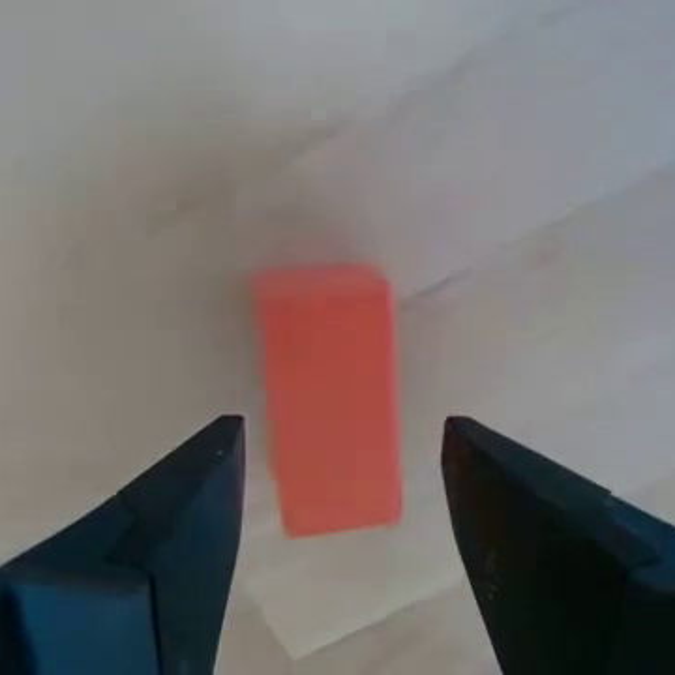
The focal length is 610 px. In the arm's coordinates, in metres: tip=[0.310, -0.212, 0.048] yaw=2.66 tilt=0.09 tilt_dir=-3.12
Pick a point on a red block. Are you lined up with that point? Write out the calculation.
Red block: at (329, 394)
Spot straight below the gripper: (332, 382)
Gap right in the image ≈ -0.001 m
Gap up in the image ≈ -0.003 m
Image right, in the arm's axes = (cos(yaw), sin(yaw)) = (cos(2.66), sin(2.66)) = (-0.886, 0.463)
Image up, in the arm's axes = (-sin(yaw), cos(yaw)) = (-0.463, -0.886)
Move = gap right × image right + gap up × image up = -0.001 × (-0.886, 0.463) + (-0.003) × (-0.463, -0.886) = (0.002, 0.002) m
Goal = tip + move = (0.310, -0.212) + (0.002, 0.002) = (0.312, -0.210) m
Distance to move = √(0.002² + 0.002²) = 0.003 m
Lined up (within 0.02 m)? 0.003 < 0.02, so yes
